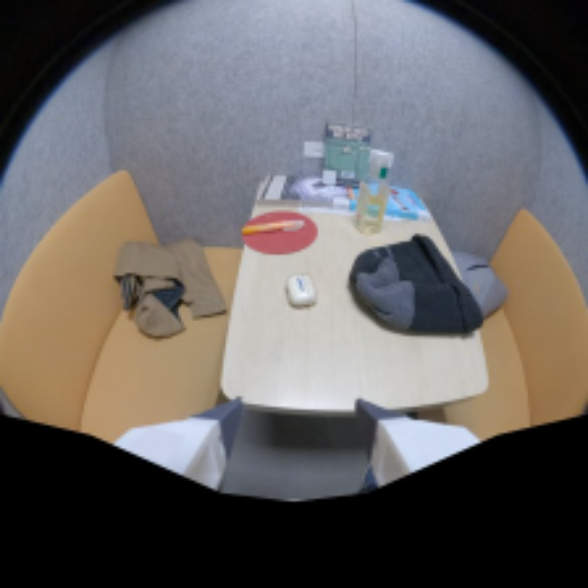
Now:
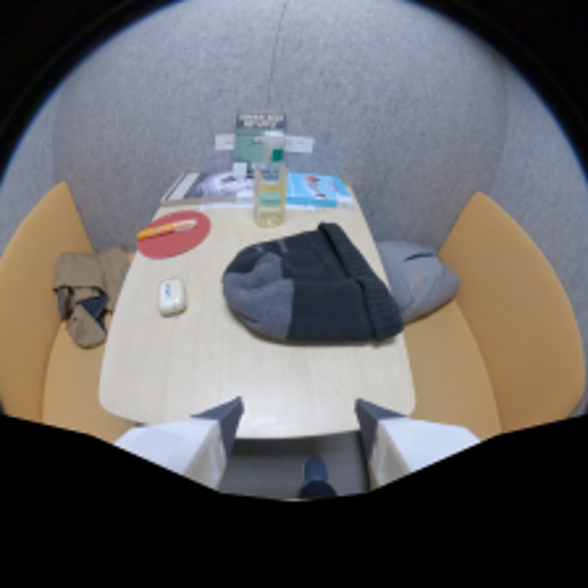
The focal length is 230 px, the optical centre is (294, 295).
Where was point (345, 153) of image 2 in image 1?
[419, 169]
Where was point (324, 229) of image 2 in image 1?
[419, 240]
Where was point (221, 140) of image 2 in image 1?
[310, 147]
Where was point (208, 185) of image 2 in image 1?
[302, 188]
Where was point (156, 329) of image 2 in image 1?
[289, 319]
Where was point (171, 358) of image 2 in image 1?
[310, 345]
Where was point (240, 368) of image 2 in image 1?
[373, 353]
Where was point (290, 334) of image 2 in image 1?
[412, 325]
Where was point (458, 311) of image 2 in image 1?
[504, 317]
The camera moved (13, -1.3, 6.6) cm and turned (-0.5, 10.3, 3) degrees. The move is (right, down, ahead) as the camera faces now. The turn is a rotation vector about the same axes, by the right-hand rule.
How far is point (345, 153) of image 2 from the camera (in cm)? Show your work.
In image 1: (419, 169)
Lens distortion: too large to triangulate
Depth by eye ≈ 60.1 cm
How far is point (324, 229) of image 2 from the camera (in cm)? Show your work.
In image 1: (419, 240)
Lens distortion: too large to triangulate
Depth by eye ≈ 42.1 cm
